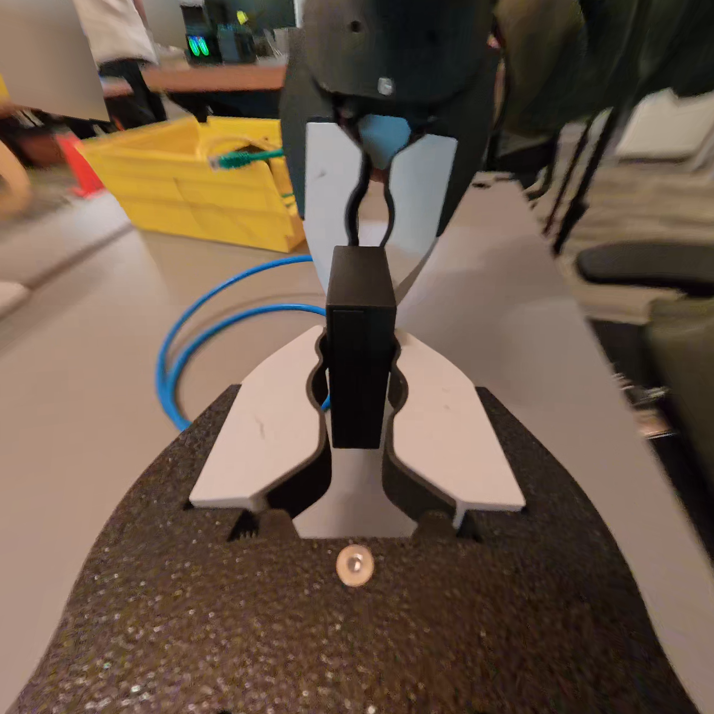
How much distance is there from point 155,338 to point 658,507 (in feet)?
1.242

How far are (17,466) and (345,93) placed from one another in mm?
288

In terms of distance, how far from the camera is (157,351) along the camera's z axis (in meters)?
0.266

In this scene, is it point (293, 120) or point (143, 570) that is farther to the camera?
point (293, 120)

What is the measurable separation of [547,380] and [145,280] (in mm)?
417

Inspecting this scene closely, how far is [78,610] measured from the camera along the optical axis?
4.7 centimetres

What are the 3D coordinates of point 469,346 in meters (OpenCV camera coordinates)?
(0.095, -0.009, 0.257)

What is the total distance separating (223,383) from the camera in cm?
23.8

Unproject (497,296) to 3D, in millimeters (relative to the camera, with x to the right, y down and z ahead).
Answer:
(141, -61, 304)

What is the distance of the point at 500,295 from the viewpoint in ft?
1.002

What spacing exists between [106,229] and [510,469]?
1.956 ft

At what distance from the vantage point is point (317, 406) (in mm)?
85

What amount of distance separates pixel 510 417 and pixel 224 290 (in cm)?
32.1

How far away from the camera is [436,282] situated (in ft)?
1.069

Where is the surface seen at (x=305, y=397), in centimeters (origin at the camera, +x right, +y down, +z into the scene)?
(-1.5, 1.2, 8.8)

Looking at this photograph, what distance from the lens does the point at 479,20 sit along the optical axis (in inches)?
4.45

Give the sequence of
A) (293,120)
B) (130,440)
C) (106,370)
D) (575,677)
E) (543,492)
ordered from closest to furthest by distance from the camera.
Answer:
(575,677)
(543,492)
(293,120)
(130,440)
(106,370)

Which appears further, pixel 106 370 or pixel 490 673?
pixel 106 370

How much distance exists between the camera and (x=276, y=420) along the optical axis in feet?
0.265

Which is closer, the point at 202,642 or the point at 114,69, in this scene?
the point at 202,642

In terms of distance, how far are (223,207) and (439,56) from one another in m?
0.319

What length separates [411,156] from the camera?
0.445ft

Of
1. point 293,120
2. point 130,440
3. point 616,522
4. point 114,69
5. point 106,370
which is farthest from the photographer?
point 114,69
